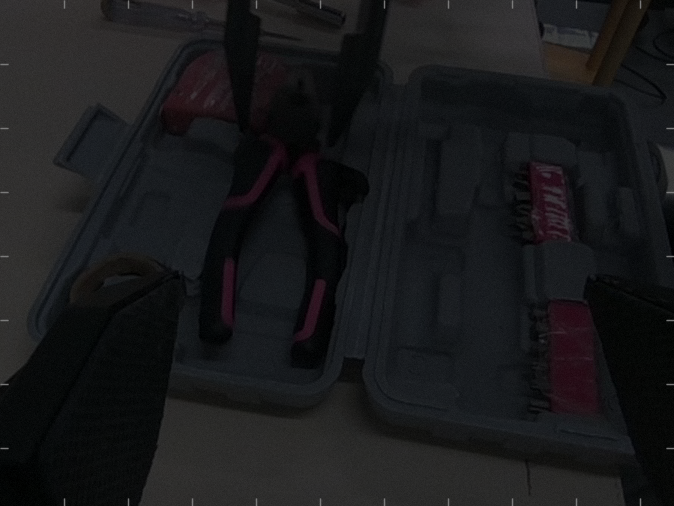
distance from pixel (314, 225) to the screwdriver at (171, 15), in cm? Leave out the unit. 19.7
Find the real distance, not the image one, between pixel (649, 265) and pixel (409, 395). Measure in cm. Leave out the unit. 12.7
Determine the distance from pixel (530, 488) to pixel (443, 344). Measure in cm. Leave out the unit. 5.7
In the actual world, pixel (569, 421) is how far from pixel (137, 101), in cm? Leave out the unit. 26.1
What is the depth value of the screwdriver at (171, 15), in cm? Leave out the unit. 35.8
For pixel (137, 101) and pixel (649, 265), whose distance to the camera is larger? pixel (137, 101)
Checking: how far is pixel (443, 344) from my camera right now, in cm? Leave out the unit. 22.5
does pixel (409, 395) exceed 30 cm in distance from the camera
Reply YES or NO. NO
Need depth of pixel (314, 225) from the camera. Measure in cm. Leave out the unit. 25.0
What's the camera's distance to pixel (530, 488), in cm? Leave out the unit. 19.7
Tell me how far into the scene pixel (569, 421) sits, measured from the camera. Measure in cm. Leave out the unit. 20.0
